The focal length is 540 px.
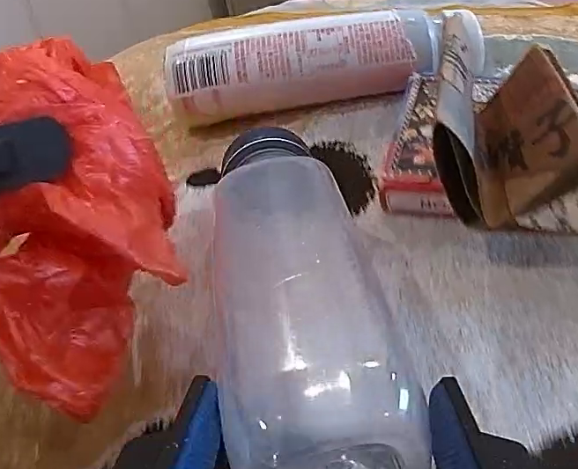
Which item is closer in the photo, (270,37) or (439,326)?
(439,326)

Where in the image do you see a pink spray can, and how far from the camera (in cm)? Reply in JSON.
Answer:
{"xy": [296, 66], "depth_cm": 26.7}

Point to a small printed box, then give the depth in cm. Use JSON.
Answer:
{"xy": [415, 158], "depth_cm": 21.8}

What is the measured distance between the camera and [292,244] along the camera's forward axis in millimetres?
132

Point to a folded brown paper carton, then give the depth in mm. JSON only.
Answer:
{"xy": [534, 150], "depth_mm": 172}

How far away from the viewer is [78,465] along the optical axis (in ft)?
0.549

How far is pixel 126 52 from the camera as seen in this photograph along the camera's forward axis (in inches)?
16.46

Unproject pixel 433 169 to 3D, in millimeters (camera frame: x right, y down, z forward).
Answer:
(57, -26, 211)

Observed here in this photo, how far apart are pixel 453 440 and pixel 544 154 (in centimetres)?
11.4

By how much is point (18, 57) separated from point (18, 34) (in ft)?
4.002

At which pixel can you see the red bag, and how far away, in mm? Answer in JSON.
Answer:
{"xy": [67, 238], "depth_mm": 143}

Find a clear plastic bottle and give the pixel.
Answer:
[305,308]

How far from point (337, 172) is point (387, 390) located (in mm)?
167

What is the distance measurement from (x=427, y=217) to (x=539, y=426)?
0.100 metres

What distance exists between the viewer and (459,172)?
165mm

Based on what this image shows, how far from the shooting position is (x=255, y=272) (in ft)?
0.414

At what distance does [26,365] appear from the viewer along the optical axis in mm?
132

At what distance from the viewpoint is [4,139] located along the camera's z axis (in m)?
0.127

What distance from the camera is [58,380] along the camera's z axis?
0.443 feet

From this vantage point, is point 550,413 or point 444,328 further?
point 444,328

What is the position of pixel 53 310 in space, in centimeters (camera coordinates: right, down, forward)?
(-6.6, 2.0, 14.1)
